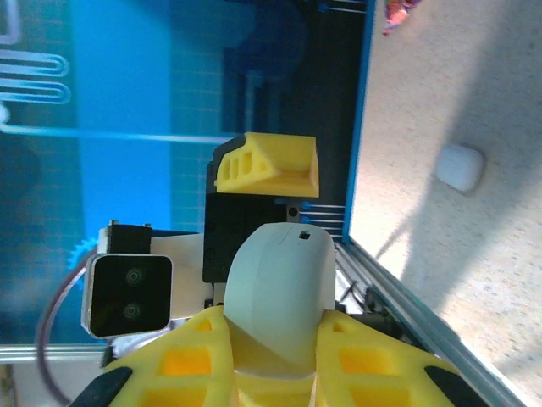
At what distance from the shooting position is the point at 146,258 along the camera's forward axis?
0.179 meters

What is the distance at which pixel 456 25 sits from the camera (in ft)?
1.287

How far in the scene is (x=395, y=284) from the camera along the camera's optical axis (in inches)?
20.34

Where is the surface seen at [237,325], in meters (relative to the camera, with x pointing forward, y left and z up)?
(0.085, 0.009, -0.030)

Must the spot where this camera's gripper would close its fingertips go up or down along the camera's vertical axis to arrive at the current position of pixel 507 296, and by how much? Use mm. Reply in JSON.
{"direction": "down", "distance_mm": 48}

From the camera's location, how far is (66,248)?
757 mm

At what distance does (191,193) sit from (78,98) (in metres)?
0.306

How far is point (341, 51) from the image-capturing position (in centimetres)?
72.3

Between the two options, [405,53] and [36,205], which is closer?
[405,53]

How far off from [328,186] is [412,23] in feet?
1.238

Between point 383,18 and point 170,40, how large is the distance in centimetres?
42.4

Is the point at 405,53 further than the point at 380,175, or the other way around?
the point at 380,175

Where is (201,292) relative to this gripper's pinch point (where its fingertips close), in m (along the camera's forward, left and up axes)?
(0.112, 0.045, -0.019)

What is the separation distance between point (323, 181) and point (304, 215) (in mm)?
94

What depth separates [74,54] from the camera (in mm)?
673

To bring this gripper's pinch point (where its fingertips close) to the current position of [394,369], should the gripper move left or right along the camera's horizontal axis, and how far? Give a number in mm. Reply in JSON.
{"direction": "right", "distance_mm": 25}

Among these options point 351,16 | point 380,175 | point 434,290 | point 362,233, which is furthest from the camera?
point 351,16

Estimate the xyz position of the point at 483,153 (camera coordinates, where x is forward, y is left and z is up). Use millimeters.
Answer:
(341, -220, 56)

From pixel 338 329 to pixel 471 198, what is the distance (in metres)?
0.344

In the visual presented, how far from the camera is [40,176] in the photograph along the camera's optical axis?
0.717m

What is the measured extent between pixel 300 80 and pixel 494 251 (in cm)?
54.1

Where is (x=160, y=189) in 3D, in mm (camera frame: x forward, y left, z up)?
(749, 253, 39)

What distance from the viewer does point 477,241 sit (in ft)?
1.134

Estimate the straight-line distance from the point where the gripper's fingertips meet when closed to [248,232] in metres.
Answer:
0.107

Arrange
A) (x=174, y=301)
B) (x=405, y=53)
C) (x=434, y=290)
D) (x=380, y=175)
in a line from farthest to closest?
1. (x=380, y=175)
2. (x=405, y=53)
3. (x=434, y=290)
4. (x=174, y=301)

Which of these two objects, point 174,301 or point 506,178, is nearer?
point 174,301

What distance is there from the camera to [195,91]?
71.2cm
